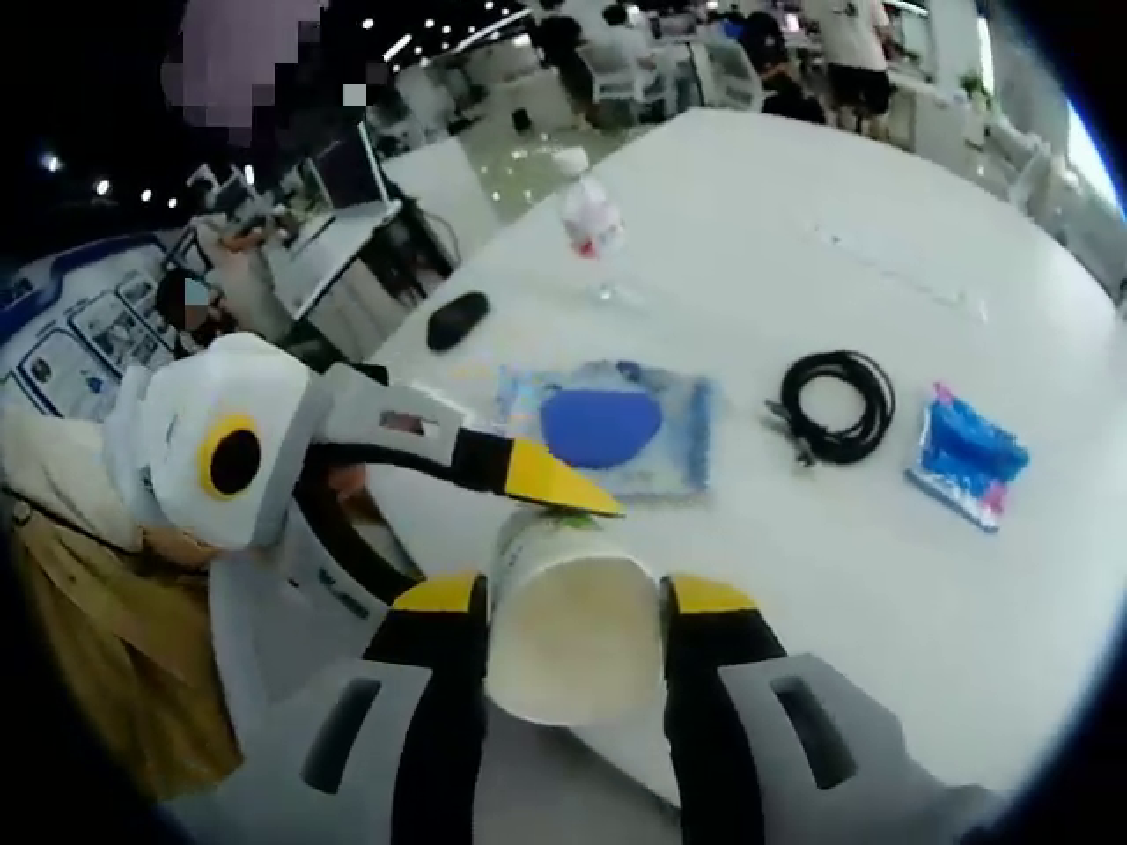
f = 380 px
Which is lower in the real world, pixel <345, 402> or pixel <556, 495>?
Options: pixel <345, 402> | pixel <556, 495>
pixel <556, 495>
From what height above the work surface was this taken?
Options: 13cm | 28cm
28cm
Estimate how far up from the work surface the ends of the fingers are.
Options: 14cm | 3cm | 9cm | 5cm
14cm
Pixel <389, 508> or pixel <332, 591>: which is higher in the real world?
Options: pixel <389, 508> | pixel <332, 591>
pixel <332, 591>
